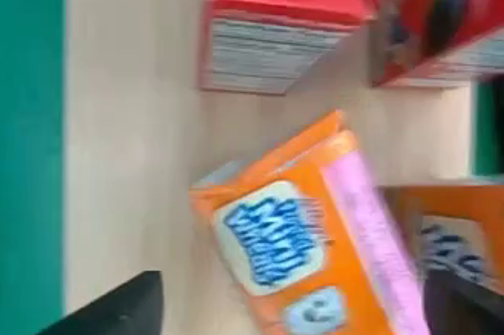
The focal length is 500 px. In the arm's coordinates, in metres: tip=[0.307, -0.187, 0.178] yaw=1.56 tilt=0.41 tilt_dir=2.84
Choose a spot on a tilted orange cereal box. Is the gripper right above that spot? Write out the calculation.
Tilted orange cereal box: at (317, 285)
Spot straight below the gripper: (301, 295)
Offset right in the picture ≈ 0.003 m
Offset up in the picture ≈ 0.002 m
Picture right, in the arm's axes = (cos(yaw), sin(yaw)) = (cos(1.56), sin(1.56)) = (0.011, 1.000)
Picture up, in the arm's axes = (-sin(yaw), cos(yaw)) = (-1.000, 0.011)
Move = offset right × picture right + offset up × picture up = 0.003 × (0.011, 1.000) + 0.002 × (-1.000, 0.011) = (-0.002, 0.003) m
Target = tip + move = (0.307, -0.187) + (-0.002, 0.003) = (0.305, -0.184) m
Distance to move = √((-0.002)² + 0.003²) = 0.004 m
Lined up (within 0.02 m)? 0.004 < 0.02, so yes
